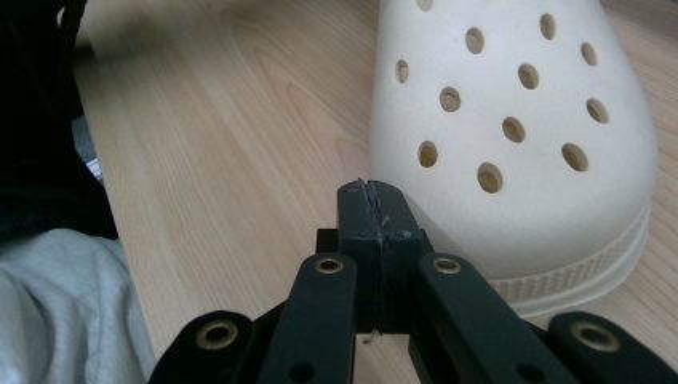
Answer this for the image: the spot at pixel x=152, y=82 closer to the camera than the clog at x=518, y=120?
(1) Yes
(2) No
2
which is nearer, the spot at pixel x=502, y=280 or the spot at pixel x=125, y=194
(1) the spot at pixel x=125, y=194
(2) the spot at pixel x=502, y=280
2
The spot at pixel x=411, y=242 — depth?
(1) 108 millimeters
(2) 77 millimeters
2
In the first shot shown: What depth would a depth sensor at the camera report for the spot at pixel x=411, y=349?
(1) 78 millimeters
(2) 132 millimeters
1
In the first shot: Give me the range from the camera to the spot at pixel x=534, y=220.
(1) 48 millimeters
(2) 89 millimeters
2
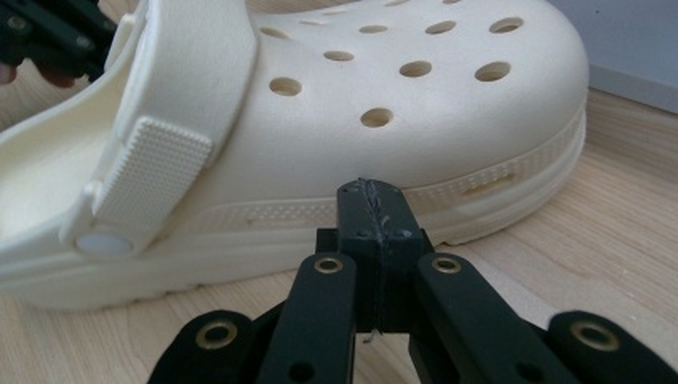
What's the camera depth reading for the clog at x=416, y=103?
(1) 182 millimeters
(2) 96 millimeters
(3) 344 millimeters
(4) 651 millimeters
2
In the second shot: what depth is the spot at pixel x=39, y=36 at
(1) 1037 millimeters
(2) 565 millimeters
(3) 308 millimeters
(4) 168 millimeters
4
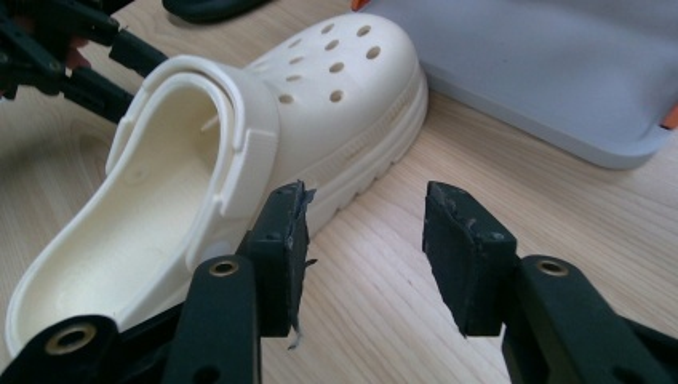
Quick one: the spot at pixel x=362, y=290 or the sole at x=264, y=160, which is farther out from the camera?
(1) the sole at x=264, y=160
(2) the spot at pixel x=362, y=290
2
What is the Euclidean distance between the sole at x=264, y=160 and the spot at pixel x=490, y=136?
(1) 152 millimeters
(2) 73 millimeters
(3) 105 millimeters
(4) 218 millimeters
1
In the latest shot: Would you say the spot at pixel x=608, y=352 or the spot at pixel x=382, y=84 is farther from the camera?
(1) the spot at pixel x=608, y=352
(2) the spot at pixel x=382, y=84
2
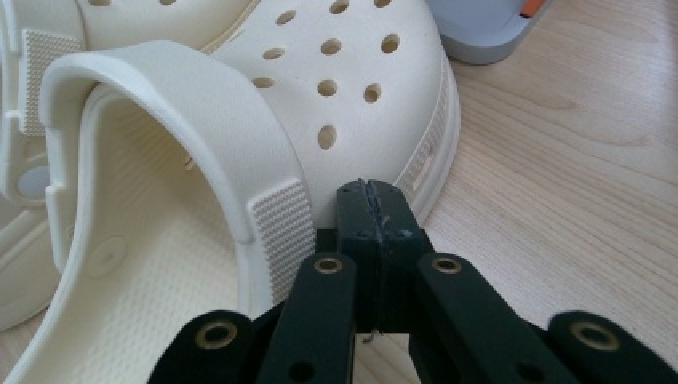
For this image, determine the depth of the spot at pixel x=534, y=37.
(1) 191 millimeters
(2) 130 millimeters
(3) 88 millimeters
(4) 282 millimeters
1
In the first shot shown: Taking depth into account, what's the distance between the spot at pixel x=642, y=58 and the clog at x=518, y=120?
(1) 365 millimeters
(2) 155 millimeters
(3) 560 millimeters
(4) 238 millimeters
2
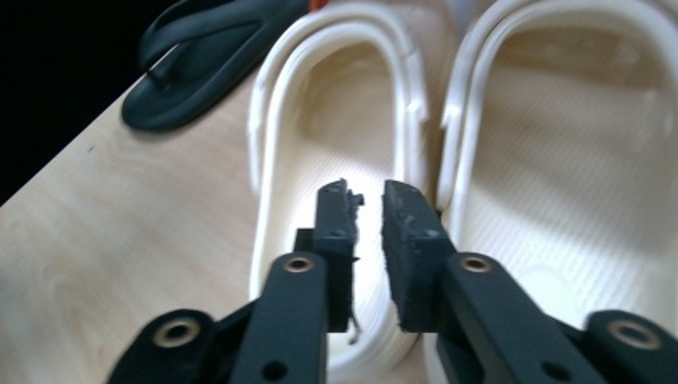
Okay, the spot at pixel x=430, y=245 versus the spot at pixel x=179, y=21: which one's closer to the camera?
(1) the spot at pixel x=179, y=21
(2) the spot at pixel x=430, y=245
2
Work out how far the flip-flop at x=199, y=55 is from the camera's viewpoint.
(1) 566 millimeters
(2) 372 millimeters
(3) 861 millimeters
2
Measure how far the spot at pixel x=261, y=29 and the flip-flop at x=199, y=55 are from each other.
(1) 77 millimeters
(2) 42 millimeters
1
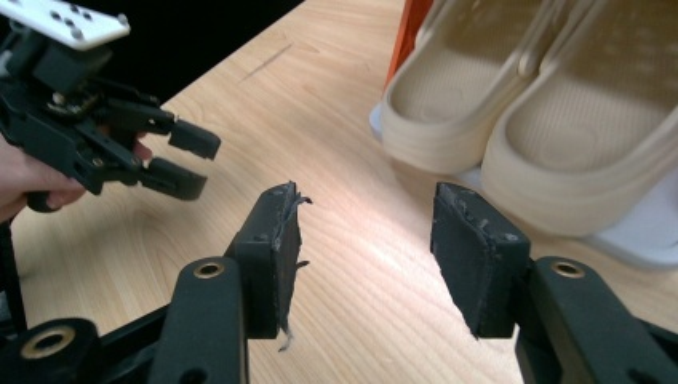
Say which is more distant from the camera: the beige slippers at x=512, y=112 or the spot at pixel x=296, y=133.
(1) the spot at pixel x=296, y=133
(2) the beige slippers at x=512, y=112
1
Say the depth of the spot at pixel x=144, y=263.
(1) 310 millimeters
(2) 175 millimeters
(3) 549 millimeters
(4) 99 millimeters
1
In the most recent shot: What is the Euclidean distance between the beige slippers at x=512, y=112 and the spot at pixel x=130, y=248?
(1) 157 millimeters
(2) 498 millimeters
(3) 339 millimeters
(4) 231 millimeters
3
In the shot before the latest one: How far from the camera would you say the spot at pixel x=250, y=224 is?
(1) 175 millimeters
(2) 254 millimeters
2
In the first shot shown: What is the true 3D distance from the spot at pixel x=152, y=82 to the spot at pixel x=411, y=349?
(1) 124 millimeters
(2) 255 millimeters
2
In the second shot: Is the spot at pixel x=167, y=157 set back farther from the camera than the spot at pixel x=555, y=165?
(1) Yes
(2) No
2
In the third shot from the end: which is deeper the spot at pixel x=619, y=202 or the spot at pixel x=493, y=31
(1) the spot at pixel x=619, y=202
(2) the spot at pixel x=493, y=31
2
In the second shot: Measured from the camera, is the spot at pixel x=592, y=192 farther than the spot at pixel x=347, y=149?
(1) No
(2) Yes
2
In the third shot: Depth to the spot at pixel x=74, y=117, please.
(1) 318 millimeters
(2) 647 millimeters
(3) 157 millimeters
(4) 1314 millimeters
1
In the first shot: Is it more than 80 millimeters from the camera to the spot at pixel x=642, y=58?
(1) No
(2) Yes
2
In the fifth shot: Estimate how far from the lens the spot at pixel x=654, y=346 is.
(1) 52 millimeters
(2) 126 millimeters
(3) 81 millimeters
1
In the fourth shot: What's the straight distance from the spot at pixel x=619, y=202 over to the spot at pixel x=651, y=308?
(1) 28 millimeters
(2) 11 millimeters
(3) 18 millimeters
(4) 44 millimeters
4
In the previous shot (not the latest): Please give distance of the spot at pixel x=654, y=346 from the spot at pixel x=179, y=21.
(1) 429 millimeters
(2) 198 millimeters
1
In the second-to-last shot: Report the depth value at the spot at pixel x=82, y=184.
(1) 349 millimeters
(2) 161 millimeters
1
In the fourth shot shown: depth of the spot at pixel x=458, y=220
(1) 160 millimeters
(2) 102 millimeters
1
